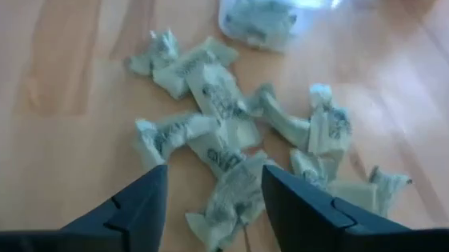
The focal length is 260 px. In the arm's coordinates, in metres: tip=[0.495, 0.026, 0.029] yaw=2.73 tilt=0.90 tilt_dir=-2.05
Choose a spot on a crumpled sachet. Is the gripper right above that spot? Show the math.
Crumpled sachet: at (227, 202)
Going straight down, the gripper lands at: (211, 198)
Offset right in the image ~ 0.008 m
Offset up in the image ~ -0.002 m
Image right, in the arm's axes = (cos(yaw), sin(yaw)) = (cos(2.73), sin(2.73)) = (-0.916, 0.400)
Image up, in the arm's axes = (-sin(yaw), cos(yaw)) = (-0.400, -0.916)
Move = offset right * image right + offset up * image up = 0.008 * (-0.916, 0.400) + (-0.002) * (-0.400, -0.916) = (-0.007, 0.005) m
New position = tip + move = (0.495, 0.026) + (-0.007, 0.005) = (0.488, 0.031) m
Length of the move = sqrt((-0.007)**2 + 0.005**2) = 0.009 m
Lined up (within 0.02 m)? 0.009 < 0.02, so yes
